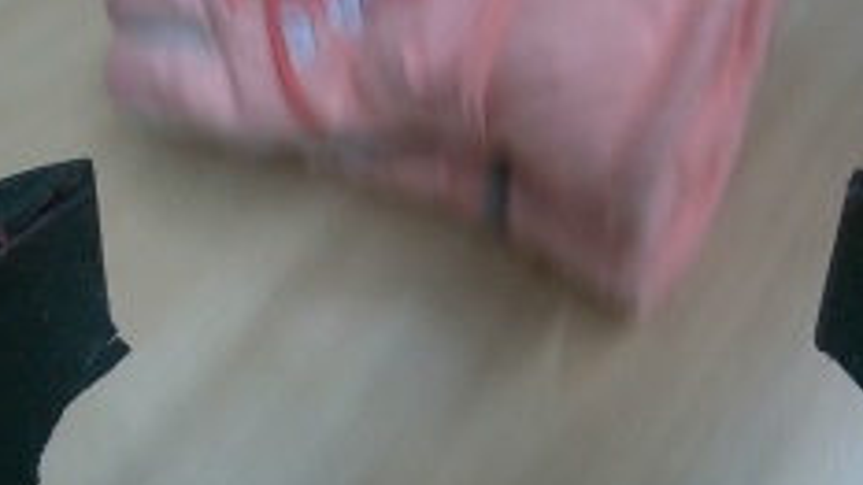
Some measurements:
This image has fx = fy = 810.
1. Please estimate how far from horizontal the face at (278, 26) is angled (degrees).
40
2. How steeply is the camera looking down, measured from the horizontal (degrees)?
59
